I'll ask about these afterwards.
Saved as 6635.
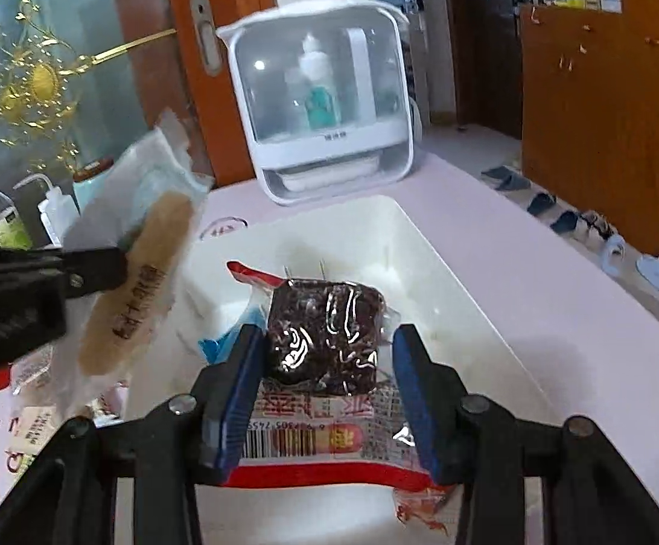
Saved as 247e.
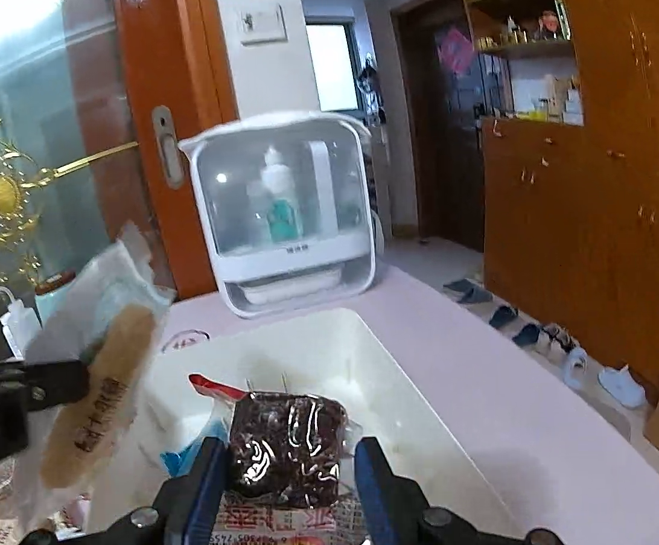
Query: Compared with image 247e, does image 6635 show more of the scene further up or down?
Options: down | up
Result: down
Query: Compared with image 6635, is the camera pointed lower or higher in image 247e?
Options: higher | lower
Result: higher
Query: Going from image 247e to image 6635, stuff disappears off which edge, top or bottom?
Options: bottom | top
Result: top
